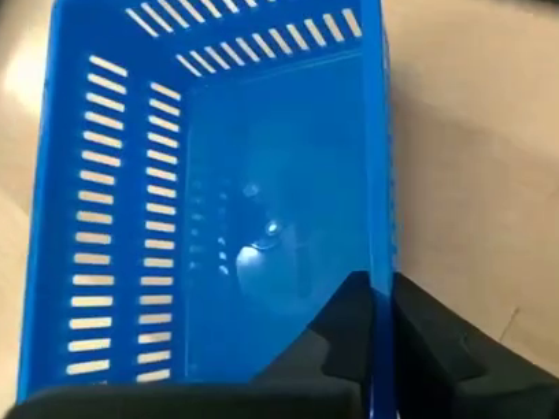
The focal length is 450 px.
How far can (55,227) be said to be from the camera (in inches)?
5.92

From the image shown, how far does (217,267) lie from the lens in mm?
176

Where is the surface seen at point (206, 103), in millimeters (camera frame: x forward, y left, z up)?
(192, 30, 44)

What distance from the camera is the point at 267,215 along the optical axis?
17.0 centimetres

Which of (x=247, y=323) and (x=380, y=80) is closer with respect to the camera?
(x=380, y=80)

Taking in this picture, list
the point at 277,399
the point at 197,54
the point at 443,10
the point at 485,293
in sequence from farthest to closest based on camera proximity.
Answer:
1. the point at 197,54
2. the point at 443,10
3. the point at 485,293
4. the point at 277,399

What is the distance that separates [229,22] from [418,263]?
10.7 cm

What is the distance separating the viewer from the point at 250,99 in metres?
0.183

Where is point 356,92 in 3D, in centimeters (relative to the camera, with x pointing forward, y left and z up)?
(16.0, -2.8, 4.3)

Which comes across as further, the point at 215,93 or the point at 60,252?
the point at 215,93

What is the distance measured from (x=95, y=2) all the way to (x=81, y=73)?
0.96 inches

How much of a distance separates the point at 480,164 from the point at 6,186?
266mm

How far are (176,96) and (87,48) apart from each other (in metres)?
0.038

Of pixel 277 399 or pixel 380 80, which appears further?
pixel 380 80

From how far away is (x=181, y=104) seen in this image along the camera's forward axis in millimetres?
194

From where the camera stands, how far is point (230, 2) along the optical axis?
0.154m

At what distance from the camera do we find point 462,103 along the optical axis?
0.140 metres

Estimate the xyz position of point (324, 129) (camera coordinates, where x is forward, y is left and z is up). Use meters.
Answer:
(0.164, -0.017, 0.030)

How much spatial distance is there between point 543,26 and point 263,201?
11.2cm

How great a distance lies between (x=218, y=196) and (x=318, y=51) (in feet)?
0.224

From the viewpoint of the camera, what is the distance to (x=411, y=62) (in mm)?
153

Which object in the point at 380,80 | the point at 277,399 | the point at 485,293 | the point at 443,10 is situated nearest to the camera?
the point at 277,399

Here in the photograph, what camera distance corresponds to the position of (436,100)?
145 millimetres
